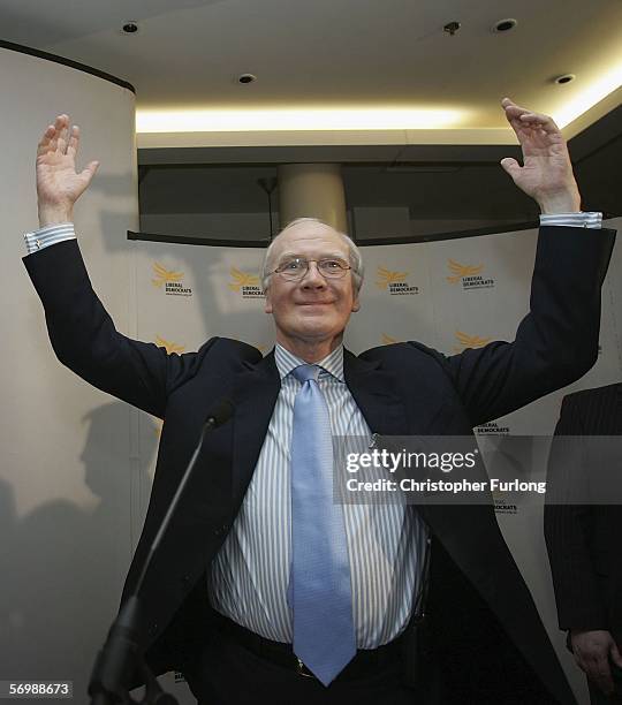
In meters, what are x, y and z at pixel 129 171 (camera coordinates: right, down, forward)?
(-0.76, -0.76, 2.63)

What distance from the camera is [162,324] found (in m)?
2.46

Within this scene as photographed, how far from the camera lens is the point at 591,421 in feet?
5.74

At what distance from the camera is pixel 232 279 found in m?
2.56

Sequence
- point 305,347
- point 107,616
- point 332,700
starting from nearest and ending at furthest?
point 332,700
point 305,347
point 107,616

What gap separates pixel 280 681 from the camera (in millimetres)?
1062

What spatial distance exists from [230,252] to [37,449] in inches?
41.4

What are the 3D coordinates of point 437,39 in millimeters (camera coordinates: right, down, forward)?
(542, -1345, 2701)

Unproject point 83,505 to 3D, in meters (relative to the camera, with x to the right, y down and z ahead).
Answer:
(-0.81, 0.54, 2.24)

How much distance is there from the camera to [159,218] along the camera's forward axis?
14.6 ft

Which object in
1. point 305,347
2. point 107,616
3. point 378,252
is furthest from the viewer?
point 378,252

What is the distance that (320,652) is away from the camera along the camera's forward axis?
1046mm

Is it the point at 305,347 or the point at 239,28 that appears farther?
the point at 239,28

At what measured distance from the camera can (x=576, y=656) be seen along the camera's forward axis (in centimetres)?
168

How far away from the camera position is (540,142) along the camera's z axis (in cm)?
122

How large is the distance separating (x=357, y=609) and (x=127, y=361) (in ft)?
2.08

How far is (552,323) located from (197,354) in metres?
0.71

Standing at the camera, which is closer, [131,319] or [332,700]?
[332,700]

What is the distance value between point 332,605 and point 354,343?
62.2 inches

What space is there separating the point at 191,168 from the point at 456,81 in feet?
5.13

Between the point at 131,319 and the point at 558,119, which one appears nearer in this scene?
the point at 131,319

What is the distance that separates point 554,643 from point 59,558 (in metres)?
1.82

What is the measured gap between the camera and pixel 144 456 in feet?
7.70
